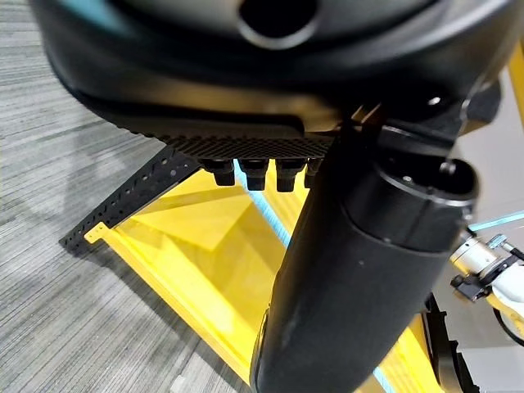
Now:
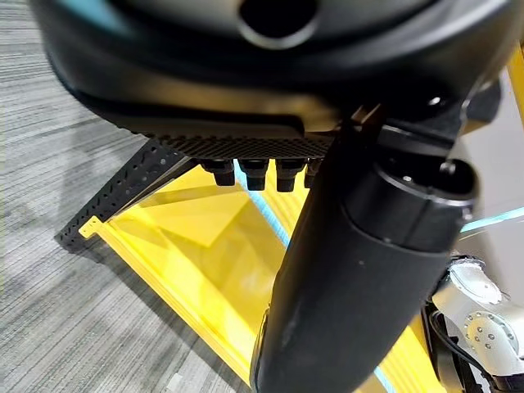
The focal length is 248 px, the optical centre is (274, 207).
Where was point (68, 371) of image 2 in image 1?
[73, 374]
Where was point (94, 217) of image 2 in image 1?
[101, 223]
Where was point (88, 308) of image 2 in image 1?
[92, 311]
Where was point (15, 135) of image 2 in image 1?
[17, 139]
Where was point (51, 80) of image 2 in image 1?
[54, 83]
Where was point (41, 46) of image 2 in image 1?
[42, 47]
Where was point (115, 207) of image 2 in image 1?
[123, 214]
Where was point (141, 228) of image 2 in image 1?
[145, 232]
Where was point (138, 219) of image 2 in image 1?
[143, 224]
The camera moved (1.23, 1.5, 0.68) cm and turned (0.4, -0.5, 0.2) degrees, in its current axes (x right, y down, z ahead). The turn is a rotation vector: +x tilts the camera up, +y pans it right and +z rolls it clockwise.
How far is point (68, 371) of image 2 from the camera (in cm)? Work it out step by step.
Match in image 1: (73, 374)
Lens distortion: small
With the camera's turn undone = (73, 374) rotated by (-0.4, 0.5, -0.2) degrees = (76, 376)
Shift in x = 76 − 68 = 8 px, too small to triangulate
Depth ≈ 49.2 cm
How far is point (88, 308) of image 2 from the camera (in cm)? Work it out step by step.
Match in image 1: (92, 311)
Lens distortion: small
With the camera's turn undone = (92, 311) rotated by (-0.4, 0.5, -0.2) degrees = (95, 313)
Shift in x = 95 − 88 = 7 px, too small to triangulate
Depth ≈ 55.2 cm
